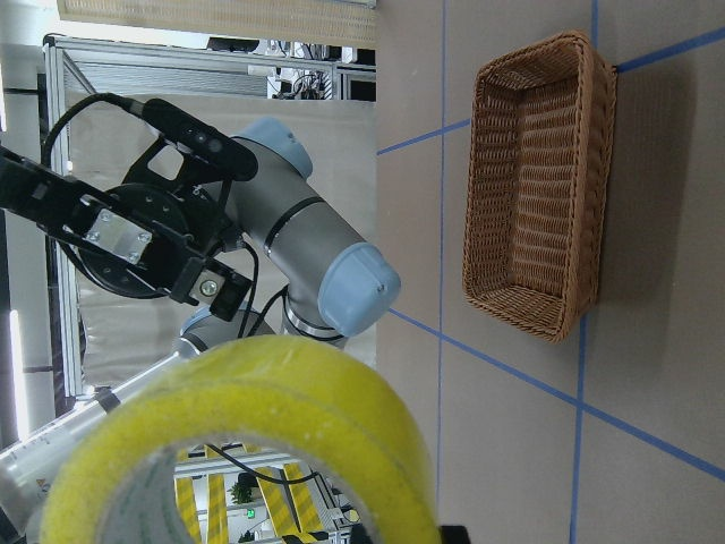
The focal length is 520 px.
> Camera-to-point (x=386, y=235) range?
133.2cm
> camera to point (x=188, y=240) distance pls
35.9cm
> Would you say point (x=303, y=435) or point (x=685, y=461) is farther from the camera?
Point (x=685, y=461)
